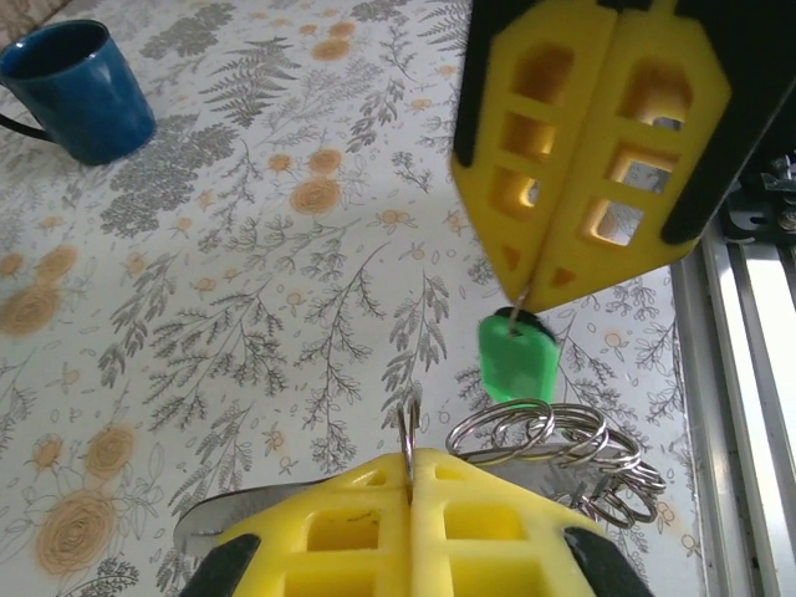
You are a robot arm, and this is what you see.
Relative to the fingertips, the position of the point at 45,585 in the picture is lower.
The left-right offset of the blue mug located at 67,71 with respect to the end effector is 25.3 centimetres to the left.
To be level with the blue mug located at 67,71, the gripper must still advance 32.6 centimetres.
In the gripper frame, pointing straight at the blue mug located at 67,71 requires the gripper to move up.
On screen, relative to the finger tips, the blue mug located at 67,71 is higher.
